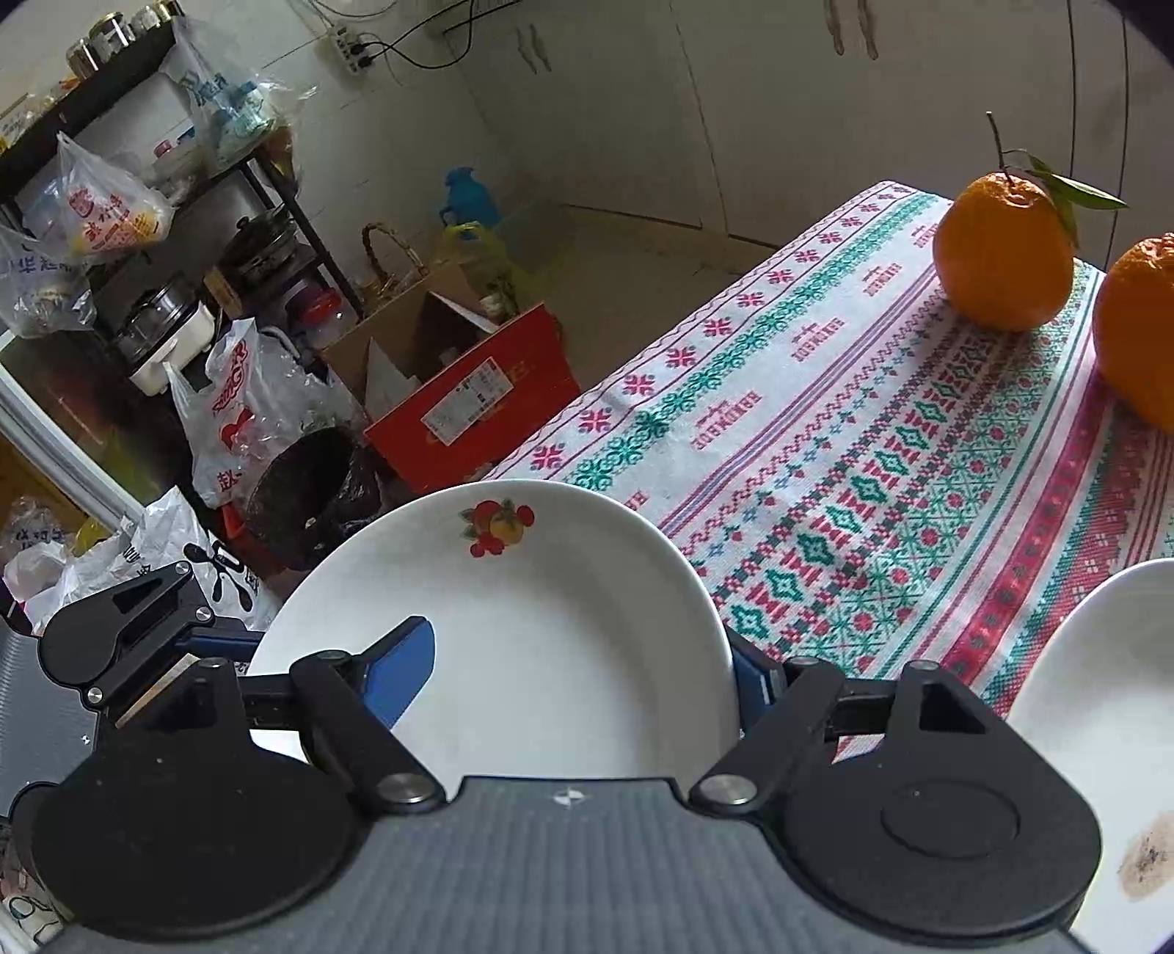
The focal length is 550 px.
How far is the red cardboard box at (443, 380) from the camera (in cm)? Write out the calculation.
Physical span ~ 29.5 cm
Edges: (368, 438), (543, 306)
Span in the image = sqrt((543 - 368)**2 + (438 - 306)**2) = 219 px
Distance from the camera = focal length * physical span / span in the image = 550 * 29.5 / 219 = 74.1 cm
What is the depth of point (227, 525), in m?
1.01
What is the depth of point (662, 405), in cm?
24.6
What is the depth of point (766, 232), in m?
1.05
